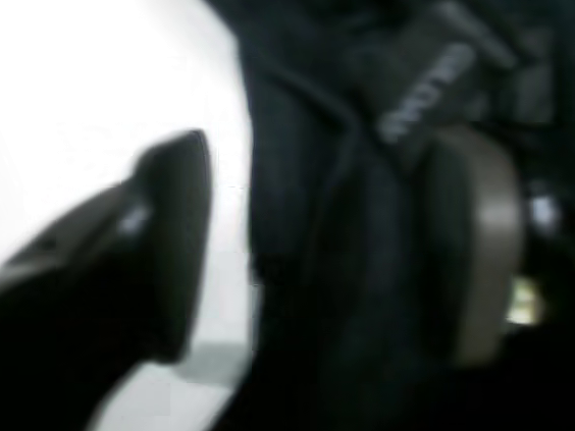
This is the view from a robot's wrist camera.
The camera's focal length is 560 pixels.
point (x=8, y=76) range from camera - 129 millimetres
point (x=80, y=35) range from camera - 122 millimetres
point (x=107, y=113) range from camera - 127 millimetres
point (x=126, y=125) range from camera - 126 millimetres
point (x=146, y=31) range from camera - 118 millimetres
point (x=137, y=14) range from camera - 118 millimetres
